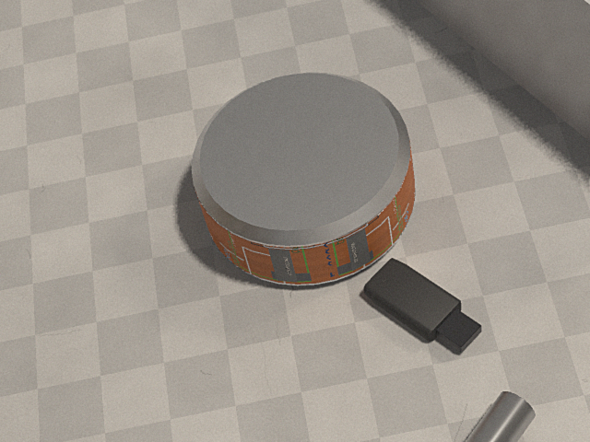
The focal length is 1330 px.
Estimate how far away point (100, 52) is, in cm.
60.4
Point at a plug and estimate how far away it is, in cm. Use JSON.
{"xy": [421, 305], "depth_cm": 49.2}
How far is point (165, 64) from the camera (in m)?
0.594
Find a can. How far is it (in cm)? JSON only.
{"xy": [305, 178], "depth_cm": 50.0}
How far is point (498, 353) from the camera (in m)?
0.485
